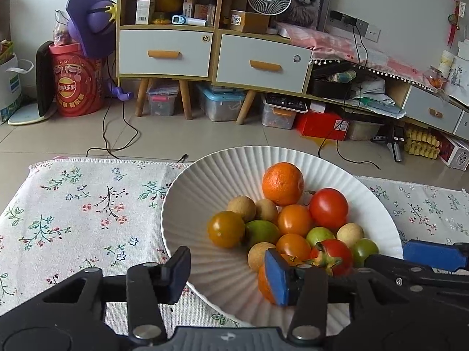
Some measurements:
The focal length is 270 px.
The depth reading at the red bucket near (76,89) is 97.7 cm.
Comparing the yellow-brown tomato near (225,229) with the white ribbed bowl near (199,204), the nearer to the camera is the yellow-brown tomato.
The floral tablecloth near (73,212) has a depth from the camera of 23.8 cm.
